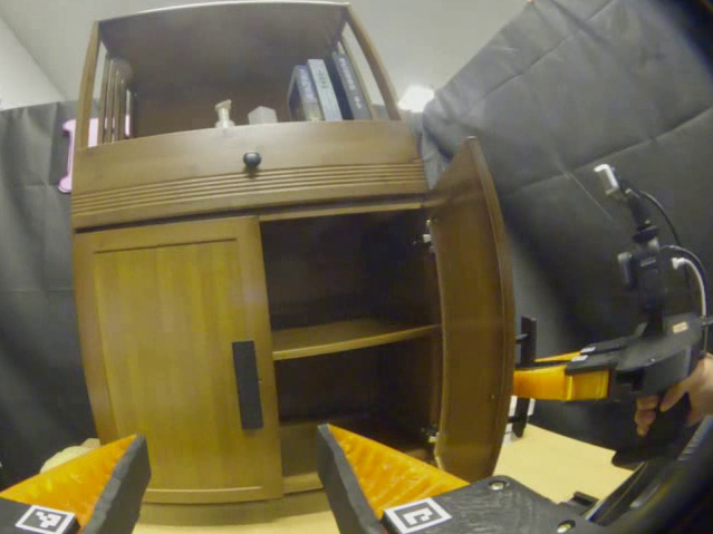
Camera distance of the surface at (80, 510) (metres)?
0.057 metres
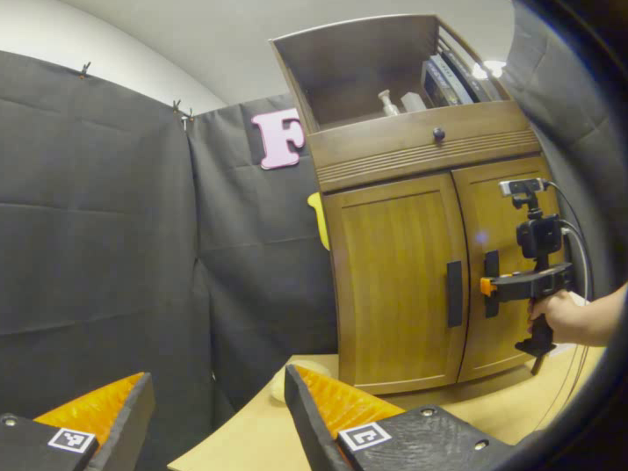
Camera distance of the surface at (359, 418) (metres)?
0.093 metres
